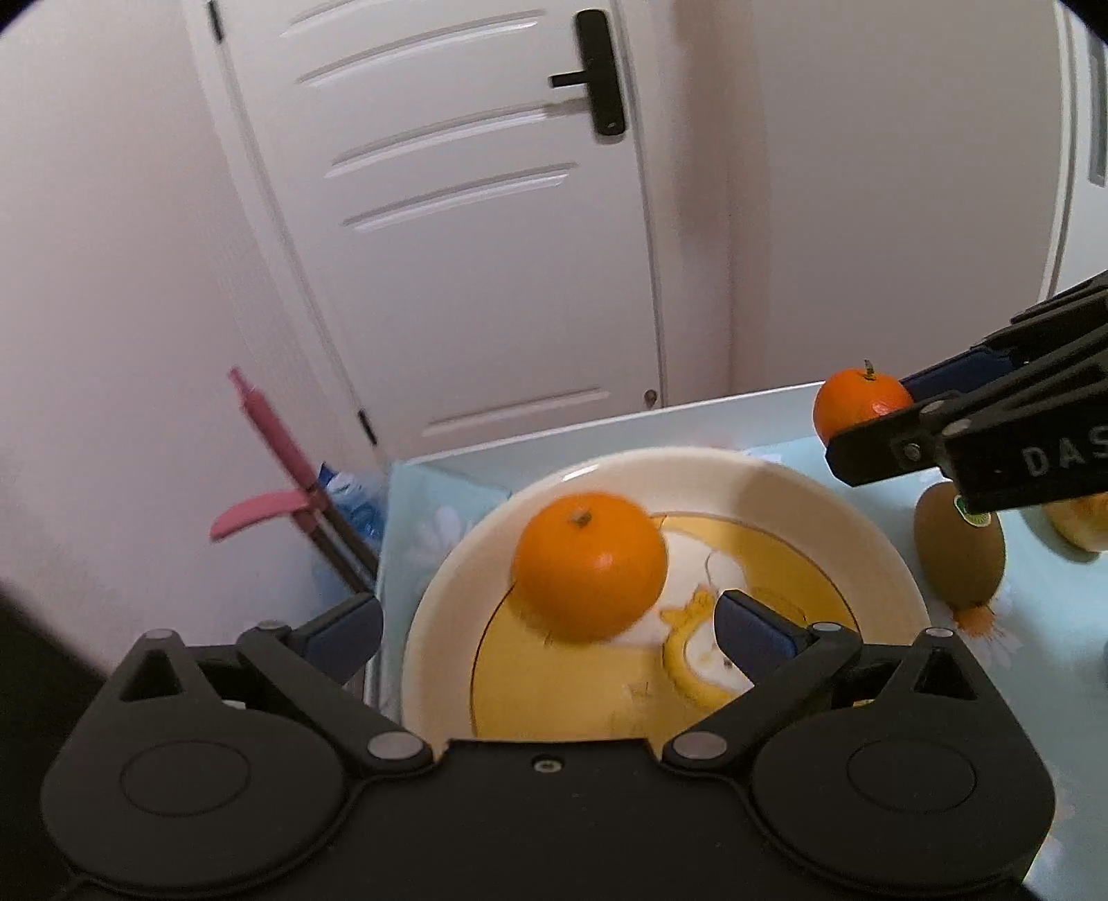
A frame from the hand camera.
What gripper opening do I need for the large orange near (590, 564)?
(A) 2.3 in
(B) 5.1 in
(A)
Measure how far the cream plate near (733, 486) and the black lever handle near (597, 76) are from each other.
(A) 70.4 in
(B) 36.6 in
(B)
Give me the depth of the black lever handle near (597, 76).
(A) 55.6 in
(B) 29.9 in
(B)
